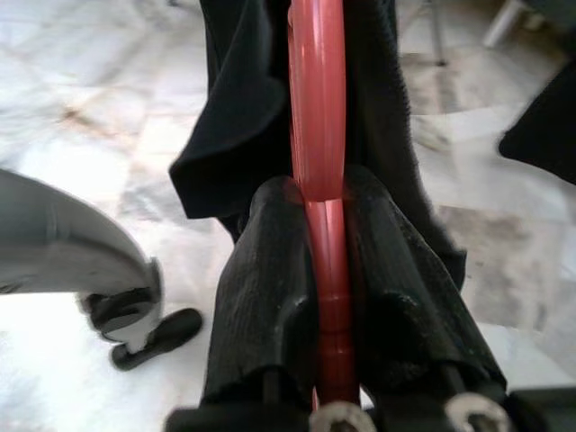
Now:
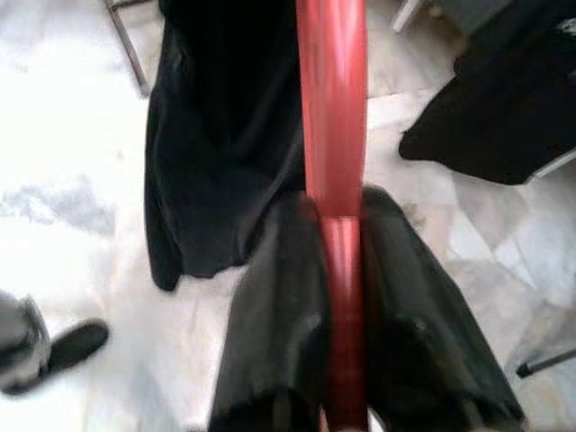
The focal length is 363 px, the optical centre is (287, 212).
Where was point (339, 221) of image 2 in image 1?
moved
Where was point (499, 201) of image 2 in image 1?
out of view
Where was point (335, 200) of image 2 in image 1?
moved
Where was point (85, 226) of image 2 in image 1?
[187, 223]
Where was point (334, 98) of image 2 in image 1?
moved
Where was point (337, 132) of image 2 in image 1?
moved
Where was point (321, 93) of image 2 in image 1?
moved
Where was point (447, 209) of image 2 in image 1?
[557, 222]
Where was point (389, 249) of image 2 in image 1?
on the gripper
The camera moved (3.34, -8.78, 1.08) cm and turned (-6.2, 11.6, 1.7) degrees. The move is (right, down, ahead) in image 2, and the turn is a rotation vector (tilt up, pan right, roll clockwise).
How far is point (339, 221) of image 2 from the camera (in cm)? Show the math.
Same point in image 1: it moved, so can't triangulate
Depth by eye ≈ 7.0 cm
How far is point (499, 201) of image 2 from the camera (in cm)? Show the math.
Same point in image 1: out of view, so can't triangulate
Depth by eye ≈ 105.5 cm
